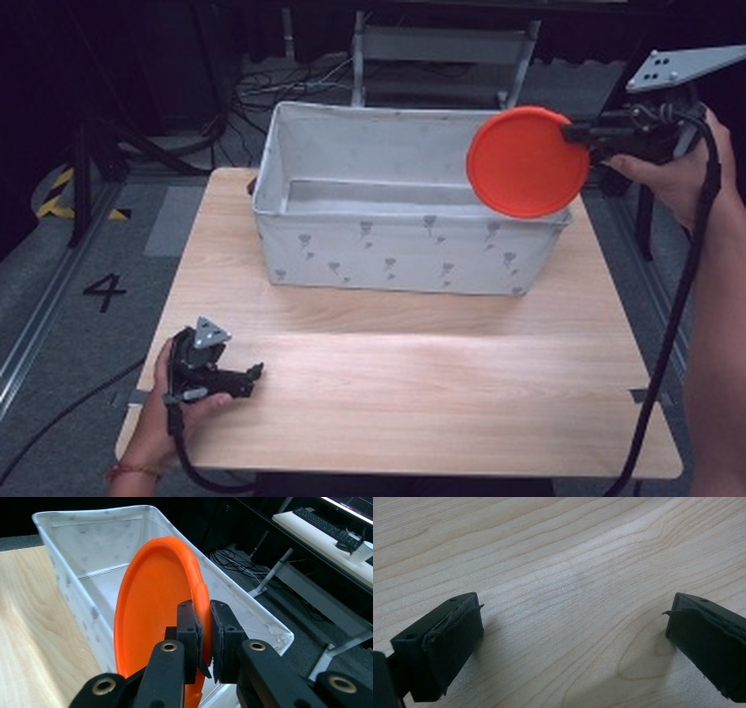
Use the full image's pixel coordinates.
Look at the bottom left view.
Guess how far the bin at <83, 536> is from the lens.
454 millimetres
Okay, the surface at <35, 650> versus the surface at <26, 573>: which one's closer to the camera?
The surface at <35, 650>
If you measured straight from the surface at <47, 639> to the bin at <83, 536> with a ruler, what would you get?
247 millimetres
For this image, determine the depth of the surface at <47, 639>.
406 millimetres
